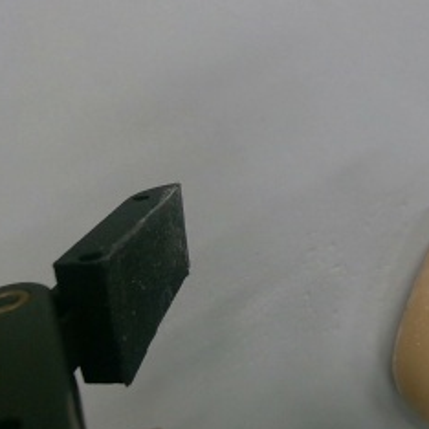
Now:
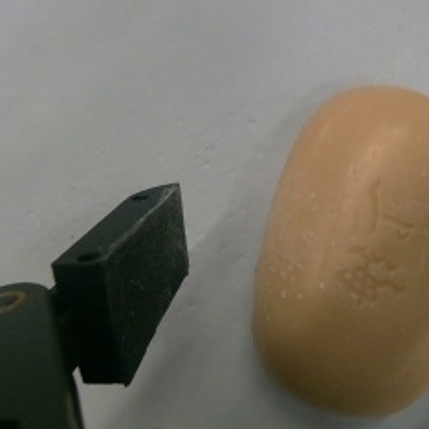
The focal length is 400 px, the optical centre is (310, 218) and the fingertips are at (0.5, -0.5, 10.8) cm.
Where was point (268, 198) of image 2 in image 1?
[416, 256]
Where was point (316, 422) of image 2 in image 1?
out of view
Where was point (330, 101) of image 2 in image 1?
out of view
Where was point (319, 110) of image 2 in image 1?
out of view
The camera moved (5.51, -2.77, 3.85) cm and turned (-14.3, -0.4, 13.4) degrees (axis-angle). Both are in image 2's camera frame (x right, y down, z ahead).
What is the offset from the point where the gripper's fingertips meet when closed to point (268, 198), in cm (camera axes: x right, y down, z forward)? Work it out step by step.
In image 1: (416, 256)
Lens distortion: small
Without the rotation = (416, 256) rotated by (14.3, 0.4, -13.4) degrees = (415, 130)
Shift in x = 415 − 268 = 147 px
Pixels from centre = 415 − 310 = 105 px
Depth = (focal length × move right − pixels from centre × move ahead) ÷ shift = (400 × 5.51 − 105 × 3.85) ÷ 147 = (2204 − 404.25) ÷ 147 = 1799.75 ÷ 147 = 12.2 cm
Right of the camera = (x − centre x) × depth ÷ focal length = (268 − 310) × 12.2 ÷ 400 = -1.3 cm
Down from the camera = (y − centre y) × depth ÷ focal length = (198 − 218) × 12.2 ÷ 400 = -0.6 cm
Offset = (right, down, depth) − fingertips = (-1.3, -0.6, 12.2) − (0.5, -0.5, 10.8) = (-1.8, -0.1, 1.4) cm
Between the fingers? maybe
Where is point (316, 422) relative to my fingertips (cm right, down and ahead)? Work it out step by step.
In image 1: out of view, so can't triangulate
Depth ≈ 12.4 cm
Right of the camera = (x − centre x) × depth ÷ focal length = (316 − 310) × 12.4 ÷ 400 = 0.2 cm
Down from the camera = (y − centre y) × depth ÷ focal length = (422 − 218) × 12.4 ÷ 400 = 6.3 cm
Offset = (right, down, depth) − fingertips = (0.2, 6.3, 12.4) − (0.5, -0.5, 10.8) = (-0.3, 6.8, 1.6) cm
Between the fingers? no
